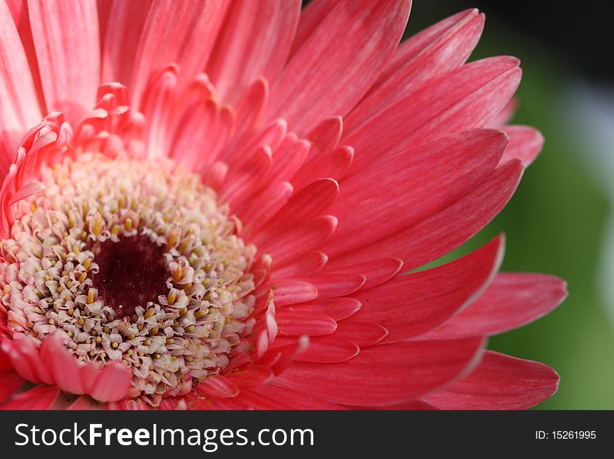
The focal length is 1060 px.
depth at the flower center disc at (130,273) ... 12 centimetres
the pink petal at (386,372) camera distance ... 10 centimetres
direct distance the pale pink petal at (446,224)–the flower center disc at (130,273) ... 4 centimetres
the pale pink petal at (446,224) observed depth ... 11 centimetres
